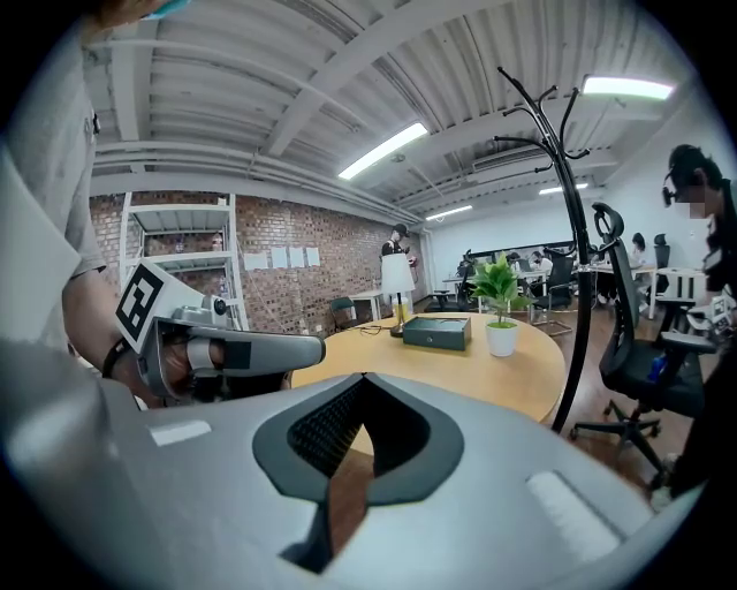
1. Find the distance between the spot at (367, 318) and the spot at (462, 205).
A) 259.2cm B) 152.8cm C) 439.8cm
C)
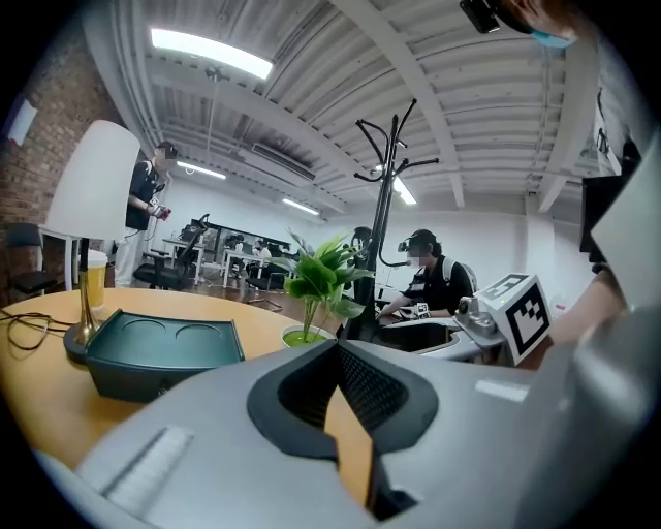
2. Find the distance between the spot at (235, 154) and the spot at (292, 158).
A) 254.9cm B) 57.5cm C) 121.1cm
C)
